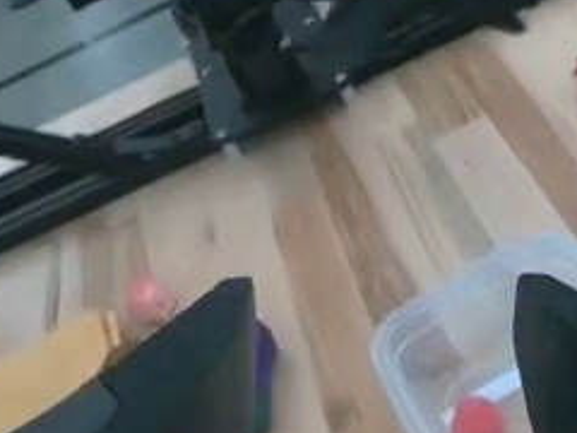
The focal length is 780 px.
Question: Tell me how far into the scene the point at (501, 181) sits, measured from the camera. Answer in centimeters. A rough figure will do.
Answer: 51 centimeters.

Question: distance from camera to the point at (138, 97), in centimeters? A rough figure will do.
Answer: The camera is 78 centimeters from the point at (138, 97).

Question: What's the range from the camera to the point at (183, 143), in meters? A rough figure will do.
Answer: About 0.65 meters.

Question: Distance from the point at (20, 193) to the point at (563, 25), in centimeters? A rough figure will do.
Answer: Approximately 49 centimeters.

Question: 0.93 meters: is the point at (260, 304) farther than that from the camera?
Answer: No

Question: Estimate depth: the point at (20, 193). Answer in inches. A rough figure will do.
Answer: 28 inches from the camera.

